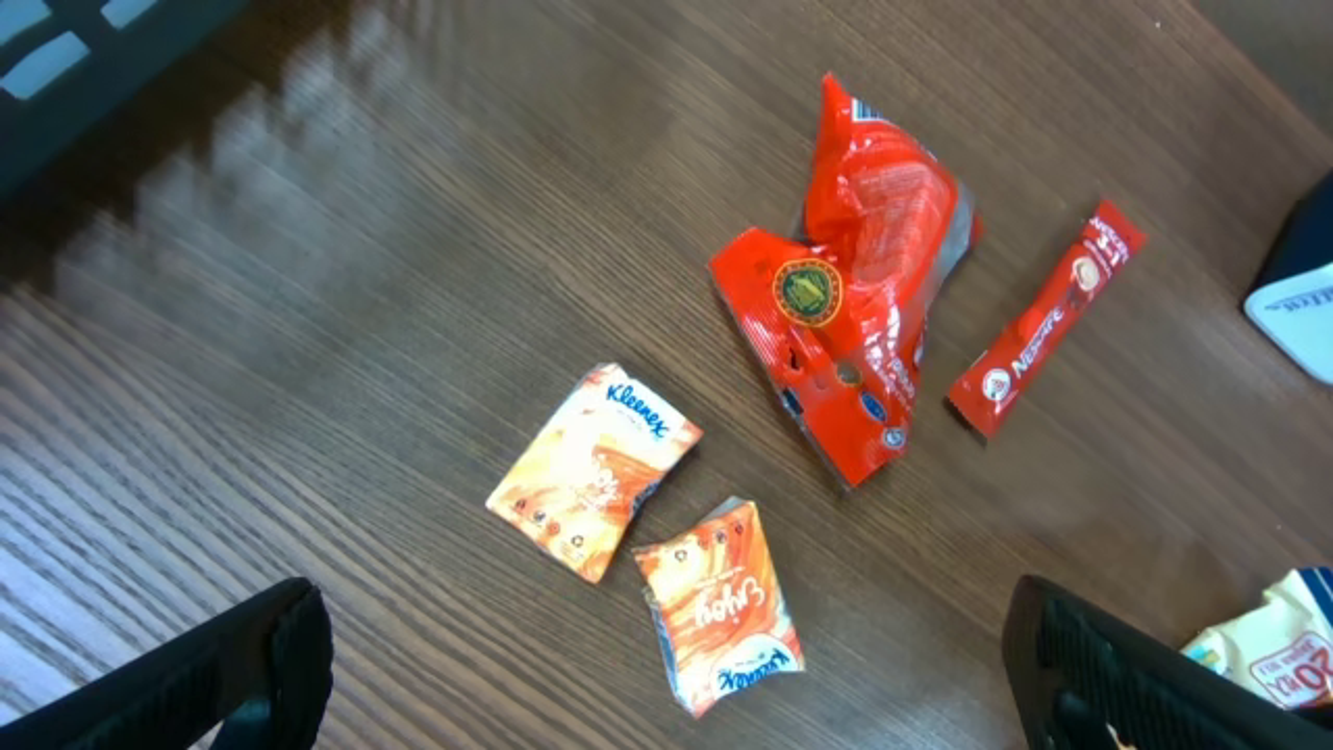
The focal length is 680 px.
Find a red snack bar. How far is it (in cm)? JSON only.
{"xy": [988, 388], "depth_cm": 32.3}
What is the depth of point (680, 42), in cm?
31.7
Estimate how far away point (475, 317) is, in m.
0.28
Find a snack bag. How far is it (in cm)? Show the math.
Position in the image: (613, 440)
Edge pixels: (540, 544), (651, 391)
Size in the image = sqrt((651 - 540)**2 + (544 - 391)**2) = 189 px
True size ~ 7.0 cm
Distance from the camera = focal length * true size / size in the image = 680 * 7.0 / 189 = 25.2 cm
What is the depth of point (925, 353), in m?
0.33
